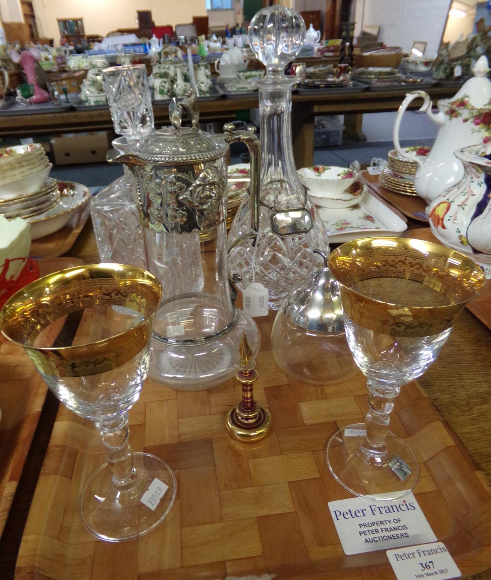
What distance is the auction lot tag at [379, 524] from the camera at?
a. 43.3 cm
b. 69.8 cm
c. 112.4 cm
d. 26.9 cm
a
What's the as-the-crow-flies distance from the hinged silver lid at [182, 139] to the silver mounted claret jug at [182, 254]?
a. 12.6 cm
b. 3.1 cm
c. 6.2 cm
a
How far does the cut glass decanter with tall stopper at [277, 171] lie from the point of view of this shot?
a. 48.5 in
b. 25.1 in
b
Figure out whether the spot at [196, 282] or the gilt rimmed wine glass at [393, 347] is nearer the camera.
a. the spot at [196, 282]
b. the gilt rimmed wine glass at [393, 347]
b
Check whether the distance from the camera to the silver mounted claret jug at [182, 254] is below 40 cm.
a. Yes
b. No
b
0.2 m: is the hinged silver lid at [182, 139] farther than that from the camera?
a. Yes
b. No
a
